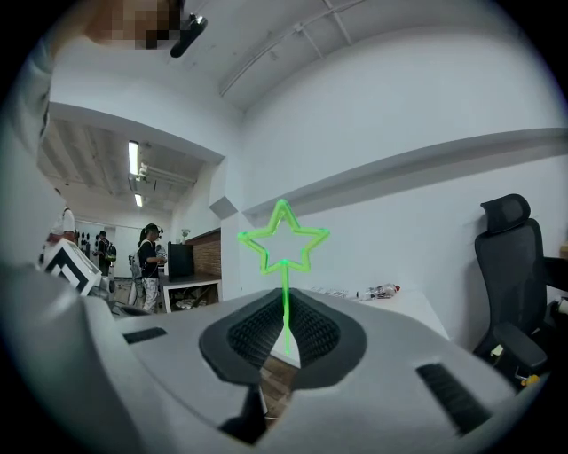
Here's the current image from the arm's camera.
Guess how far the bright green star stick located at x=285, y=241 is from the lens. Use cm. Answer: The depth of the bright green star stick located at x=285, y=241 is 111.1 cm.
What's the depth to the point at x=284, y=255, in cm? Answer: The depth of the point at x=284, y=255 is 110.1 cm.
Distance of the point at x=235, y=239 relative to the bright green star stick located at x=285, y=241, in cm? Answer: The actual distance between the bright green star stick located at x=285, y=241 and the point at x=235, y=239 is close to 50.5 cm.
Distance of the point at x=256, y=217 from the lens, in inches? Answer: Looking through the camera, the point at x=256, y=217 is about 54.5 in away.
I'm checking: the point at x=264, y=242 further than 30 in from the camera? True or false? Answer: true
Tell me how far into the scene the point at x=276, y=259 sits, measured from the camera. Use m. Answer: The estimated depth of the point at x=276, y=259 from the camera is 1.149 m.
